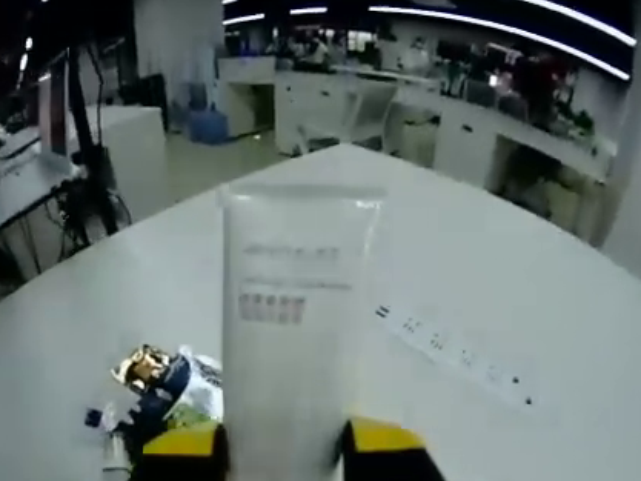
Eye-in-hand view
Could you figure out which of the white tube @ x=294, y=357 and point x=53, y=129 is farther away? point x=53, y=129
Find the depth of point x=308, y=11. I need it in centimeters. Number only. 437.7
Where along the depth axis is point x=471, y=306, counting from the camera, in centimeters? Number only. 42.6
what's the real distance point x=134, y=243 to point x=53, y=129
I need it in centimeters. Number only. 34.5
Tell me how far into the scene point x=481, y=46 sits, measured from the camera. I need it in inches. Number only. 150.6
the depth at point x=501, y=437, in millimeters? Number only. 256
